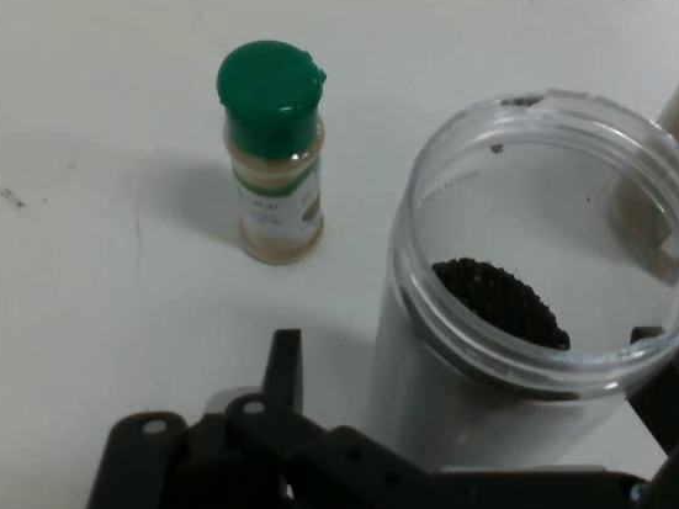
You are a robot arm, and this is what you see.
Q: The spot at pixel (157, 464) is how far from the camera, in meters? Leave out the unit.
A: 0.118
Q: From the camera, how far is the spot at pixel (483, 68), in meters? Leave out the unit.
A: 0.394
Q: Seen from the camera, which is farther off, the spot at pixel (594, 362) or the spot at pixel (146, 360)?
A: spot at pixel (146, 360)
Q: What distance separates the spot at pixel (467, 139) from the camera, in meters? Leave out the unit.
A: 0.169
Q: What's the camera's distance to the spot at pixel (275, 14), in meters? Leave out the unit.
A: 0.410
